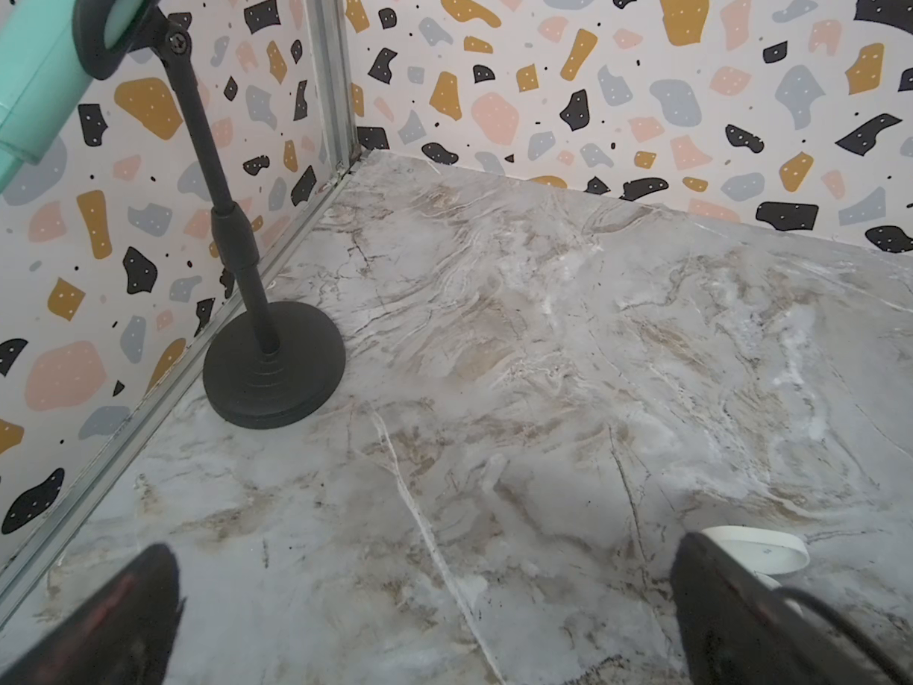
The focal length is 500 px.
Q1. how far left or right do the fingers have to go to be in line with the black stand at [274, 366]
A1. Left by 12 cm.

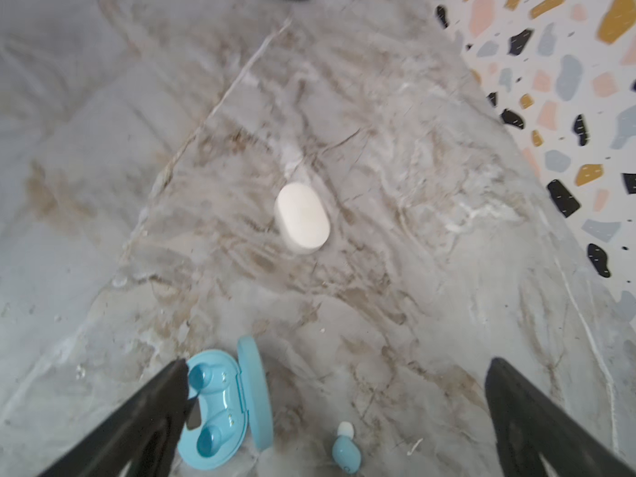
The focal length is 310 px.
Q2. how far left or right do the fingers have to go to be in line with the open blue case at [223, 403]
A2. Left by 7 cm.

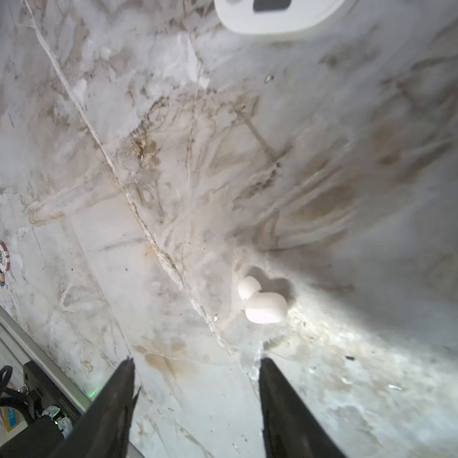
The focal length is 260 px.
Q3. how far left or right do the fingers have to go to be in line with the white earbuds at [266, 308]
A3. Right by 4 cm.

